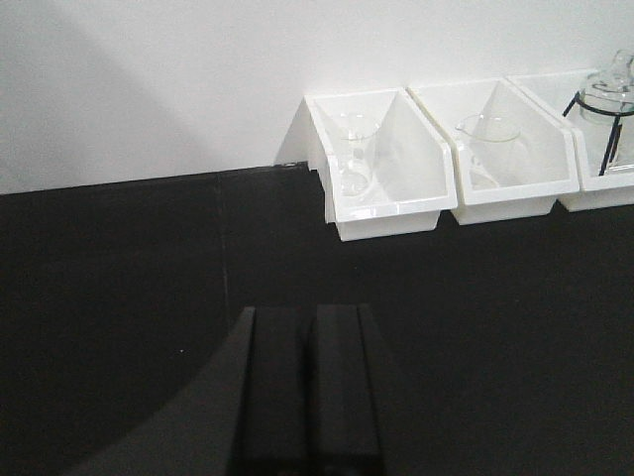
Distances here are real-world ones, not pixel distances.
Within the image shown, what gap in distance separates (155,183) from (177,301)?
251 millimetres

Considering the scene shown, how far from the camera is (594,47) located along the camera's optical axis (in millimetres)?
756

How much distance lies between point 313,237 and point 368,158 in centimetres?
18.3

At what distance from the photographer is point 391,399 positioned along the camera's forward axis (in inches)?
3.23

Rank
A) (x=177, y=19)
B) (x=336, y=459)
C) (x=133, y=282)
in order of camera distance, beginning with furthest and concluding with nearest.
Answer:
1. (x=177, y=19)
2. (x=133, y=282)
3. (x=336, y=459)

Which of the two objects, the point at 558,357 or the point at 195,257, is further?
the point at 195,257

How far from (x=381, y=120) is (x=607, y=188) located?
0.313m

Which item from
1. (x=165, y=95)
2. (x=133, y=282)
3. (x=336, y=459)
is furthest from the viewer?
(x=165, y=95)

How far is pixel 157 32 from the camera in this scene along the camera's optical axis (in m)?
0.631

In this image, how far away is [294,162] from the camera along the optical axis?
0.783m

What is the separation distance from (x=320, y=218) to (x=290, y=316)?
0.559 meters

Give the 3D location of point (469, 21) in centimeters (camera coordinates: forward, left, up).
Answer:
(69.5, -23.0, 27.4)

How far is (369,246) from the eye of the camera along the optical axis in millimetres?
620

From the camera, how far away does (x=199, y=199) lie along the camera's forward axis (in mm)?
708

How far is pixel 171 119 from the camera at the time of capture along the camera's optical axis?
705 mm

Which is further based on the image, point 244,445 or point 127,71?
point 127,71

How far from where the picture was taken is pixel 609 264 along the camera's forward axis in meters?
0.588

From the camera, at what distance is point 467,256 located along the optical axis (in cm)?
60.1

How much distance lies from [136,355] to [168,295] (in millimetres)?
83

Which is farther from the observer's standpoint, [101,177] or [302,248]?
[101,177]

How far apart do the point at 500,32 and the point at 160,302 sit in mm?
597

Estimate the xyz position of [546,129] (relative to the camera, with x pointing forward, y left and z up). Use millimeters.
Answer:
(641, -313, 112)

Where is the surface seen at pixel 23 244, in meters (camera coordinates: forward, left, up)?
(0.638, 0.366, -0.038)
